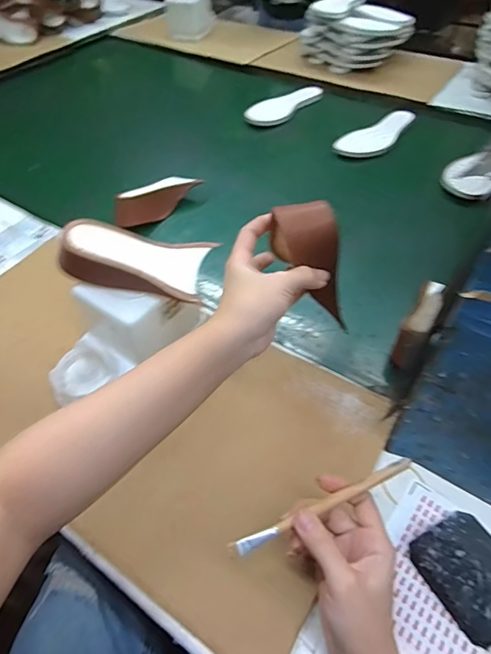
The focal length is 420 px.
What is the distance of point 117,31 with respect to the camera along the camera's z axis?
1382mm

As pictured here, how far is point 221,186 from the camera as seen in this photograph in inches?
31.22

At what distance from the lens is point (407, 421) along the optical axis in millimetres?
410

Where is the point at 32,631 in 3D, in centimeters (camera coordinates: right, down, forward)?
(-23.7, 33.9, 47.7)

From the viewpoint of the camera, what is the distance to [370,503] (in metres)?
0.351

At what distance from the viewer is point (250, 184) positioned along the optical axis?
2.643 feet

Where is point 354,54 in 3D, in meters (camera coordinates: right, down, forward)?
(0.275, -0.687, 1.053)

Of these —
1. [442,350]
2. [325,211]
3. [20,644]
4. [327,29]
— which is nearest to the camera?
[442,350]

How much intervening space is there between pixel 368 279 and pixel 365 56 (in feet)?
2.111

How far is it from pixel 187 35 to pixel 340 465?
144.2cm

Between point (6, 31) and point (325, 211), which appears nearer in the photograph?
point (325, 211)

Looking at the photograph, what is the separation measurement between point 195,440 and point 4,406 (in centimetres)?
23.2

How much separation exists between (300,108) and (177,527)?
3.078 feet

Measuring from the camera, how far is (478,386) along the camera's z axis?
32.7cm

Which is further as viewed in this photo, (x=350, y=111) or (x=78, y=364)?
(x=350, y=111)

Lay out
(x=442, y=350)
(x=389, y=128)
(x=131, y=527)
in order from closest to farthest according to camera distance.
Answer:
(x=442, y=350), (x=131, y=527), (x=389, y=128)

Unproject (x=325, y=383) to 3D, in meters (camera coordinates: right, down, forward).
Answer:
(0.093, 0.065, 0.500)

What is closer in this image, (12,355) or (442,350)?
(442,350)

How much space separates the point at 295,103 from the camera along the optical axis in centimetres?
100.1

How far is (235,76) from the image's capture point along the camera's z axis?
3.808 feet

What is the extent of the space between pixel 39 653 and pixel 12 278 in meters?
0.467

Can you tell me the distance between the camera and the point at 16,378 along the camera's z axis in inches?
20.27
